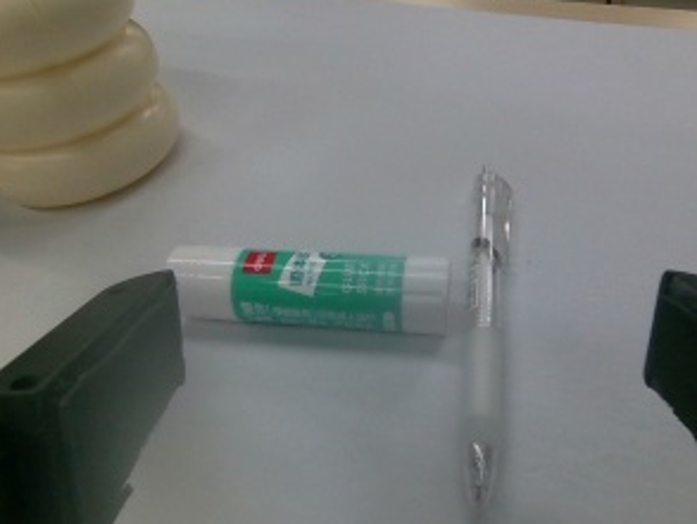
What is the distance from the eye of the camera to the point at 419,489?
0.447 ft

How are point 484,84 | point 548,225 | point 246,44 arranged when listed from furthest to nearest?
1. point 246,44
2. point 484,84
3. point 548,225

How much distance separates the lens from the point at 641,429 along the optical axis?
0.457 ft

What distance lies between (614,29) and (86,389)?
38.4 centimetres

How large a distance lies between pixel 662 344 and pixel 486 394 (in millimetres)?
69

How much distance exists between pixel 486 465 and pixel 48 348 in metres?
0.111

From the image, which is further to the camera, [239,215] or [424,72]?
[424,72]

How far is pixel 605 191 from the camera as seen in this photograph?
0.215m

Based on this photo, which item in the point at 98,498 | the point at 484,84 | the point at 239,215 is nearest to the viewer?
the point at 98,498

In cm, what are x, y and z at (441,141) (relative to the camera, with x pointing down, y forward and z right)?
(-6.1, 25.9, 4.7)

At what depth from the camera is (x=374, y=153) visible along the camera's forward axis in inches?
10.15

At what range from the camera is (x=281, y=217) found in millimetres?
229

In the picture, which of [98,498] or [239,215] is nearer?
[98,498]

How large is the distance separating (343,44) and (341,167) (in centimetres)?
16.0

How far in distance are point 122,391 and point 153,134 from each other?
0.212 meters

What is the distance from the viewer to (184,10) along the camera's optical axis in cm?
46.7

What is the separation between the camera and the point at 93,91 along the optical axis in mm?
225

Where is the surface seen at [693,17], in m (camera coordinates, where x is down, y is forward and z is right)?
(-0.189, 0.386, 0.267)

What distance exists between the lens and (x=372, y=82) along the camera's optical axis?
0.318m

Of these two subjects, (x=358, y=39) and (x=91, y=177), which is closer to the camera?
(x=91, y=177)

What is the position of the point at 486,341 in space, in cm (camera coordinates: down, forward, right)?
(2.6, 16.5, 4.5)

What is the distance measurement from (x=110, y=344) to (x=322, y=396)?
0.098 m

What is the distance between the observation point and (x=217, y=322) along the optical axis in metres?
0.188
